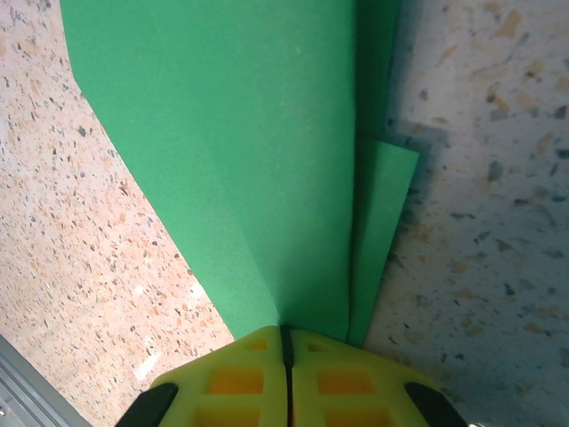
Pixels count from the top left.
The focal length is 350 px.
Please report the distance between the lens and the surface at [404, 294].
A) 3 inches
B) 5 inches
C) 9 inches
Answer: A)
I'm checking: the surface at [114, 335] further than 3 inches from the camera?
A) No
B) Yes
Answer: B)
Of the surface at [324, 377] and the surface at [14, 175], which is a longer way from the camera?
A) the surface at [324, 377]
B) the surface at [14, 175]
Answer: B)
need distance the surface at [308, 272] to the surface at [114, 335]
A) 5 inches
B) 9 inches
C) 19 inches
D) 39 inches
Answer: A)
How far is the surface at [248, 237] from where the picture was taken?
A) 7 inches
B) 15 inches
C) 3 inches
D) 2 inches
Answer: C)
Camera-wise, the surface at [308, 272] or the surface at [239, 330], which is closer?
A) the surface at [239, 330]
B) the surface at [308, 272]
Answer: B)
